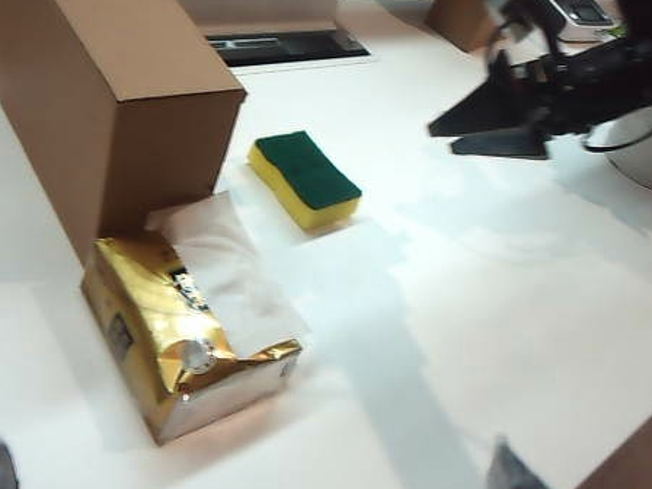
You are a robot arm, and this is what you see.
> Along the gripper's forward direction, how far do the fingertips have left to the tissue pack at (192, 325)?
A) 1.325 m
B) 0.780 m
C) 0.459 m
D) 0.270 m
D
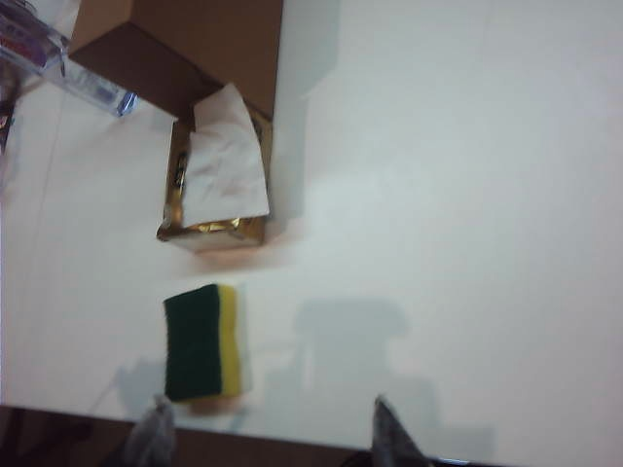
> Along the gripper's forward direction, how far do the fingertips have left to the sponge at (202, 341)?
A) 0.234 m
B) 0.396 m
A
